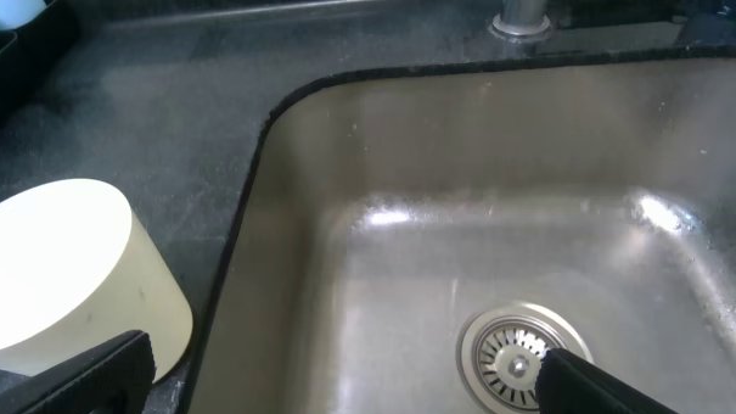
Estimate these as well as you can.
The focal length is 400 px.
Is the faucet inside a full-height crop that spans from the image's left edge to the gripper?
no

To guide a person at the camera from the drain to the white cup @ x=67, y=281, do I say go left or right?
left

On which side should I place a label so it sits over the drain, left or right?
right

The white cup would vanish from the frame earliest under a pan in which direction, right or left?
right

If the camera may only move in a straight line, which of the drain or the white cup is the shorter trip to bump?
the white cup

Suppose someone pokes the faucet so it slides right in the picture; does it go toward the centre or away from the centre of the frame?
away from the centre

